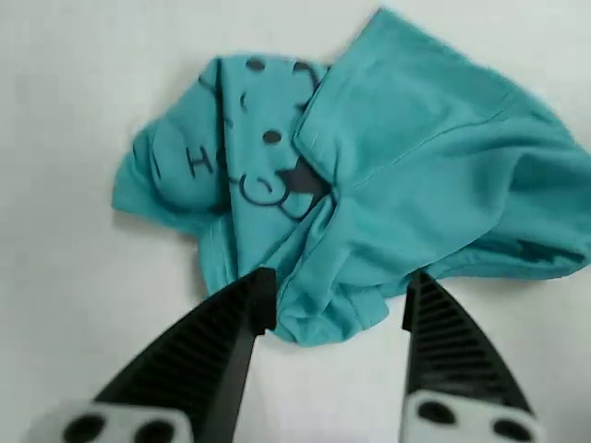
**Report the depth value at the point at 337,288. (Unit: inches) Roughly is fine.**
11

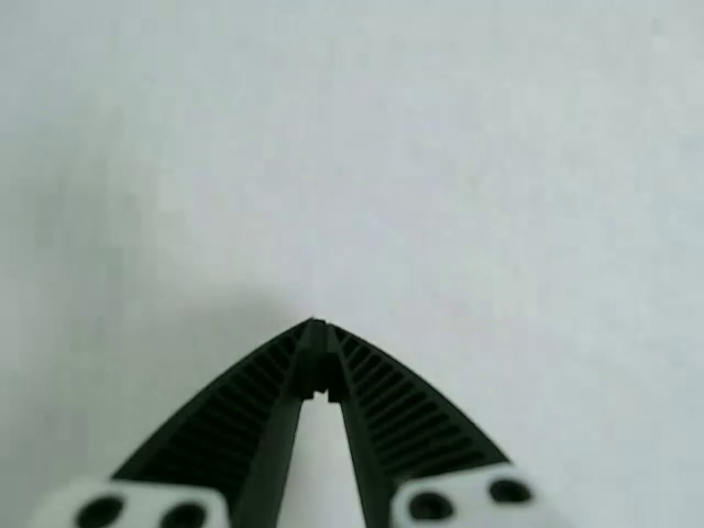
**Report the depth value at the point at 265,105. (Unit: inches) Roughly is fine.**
7

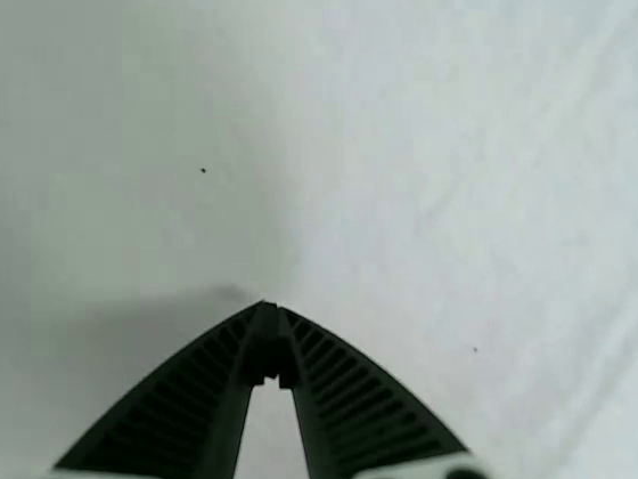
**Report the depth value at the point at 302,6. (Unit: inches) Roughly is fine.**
4

